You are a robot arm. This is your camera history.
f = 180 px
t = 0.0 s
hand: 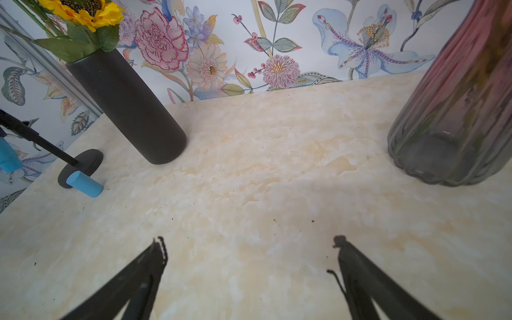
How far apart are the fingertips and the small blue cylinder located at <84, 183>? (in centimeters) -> 44.7 cm.
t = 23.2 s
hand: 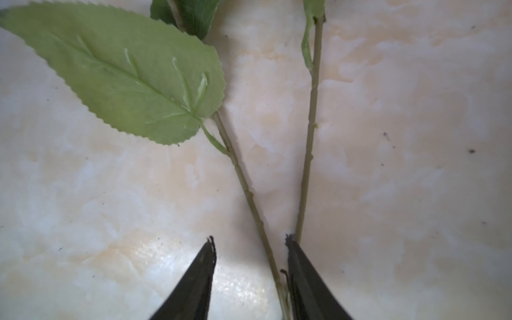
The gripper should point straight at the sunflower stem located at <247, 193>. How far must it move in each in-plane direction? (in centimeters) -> Left: 0.3 cm, up: 1.6 cm.
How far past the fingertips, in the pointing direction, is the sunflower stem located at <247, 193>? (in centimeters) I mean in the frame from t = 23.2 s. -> 2.9 cm.
